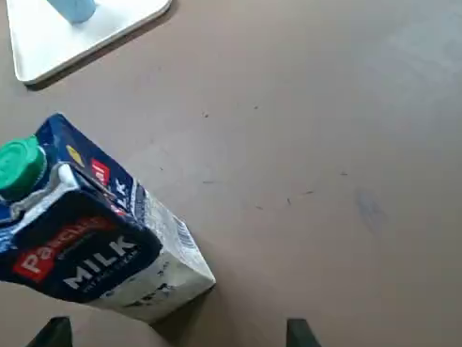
If this image is rotated 90 degrees counterclockwise, would the green cap seen at (16, 166) end up below or above the gripper?
below
I want a half-size crop that excludes the green cap seen at (16, 166). Which half do I discard, left or right?
left
